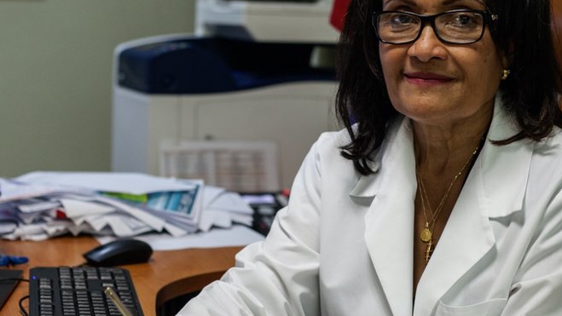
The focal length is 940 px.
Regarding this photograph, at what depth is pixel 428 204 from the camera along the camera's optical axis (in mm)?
1490

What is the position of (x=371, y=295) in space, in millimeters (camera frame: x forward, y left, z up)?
(1409, -135, -206)

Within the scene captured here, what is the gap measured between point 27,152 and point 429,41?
3459 millimetres

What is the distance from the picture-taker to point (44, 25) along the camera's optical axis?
14.3 ft

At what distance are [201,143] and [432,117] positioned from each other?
1543 millimetres

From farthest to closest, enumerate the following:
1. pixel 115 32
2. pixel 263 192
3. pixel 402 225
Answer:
pixel 115 32 > pixel 263 192 > pixel 402 225

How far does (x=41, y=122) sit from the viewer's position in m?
4.46

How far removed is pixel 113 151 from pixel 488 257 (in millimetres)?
2145

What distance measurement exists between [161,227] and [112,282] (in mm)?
423

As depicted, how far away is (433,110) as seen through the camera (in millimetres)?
1355

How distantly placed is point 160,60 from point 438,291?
1668mm

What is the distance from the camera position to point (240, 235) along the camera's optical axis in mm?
2048

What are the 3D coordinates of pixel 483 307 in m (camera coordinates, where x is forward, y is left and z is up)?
(1.27, -0.27, -0.20)

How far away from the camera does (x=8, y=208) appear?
202cm

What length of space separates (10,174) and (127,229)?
268 cm

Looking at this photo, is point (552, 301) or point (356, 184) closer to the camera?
point (552, 301)

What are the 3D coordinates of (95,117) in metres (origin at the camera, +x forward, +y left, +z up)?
(4.48, 0.88, 0.19)

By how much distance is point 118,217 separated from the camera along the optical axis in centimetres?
202

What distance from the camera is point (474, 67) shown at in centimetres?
134

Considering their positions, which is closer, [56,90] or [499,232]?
[499,232]

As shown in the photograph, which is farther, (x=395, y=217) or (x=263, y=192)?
(x=263, y=192)

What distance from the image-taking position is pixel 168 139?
2.85 metres

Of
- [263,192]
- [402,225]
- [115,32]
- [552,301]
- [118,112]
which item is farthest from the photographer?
[115,32]
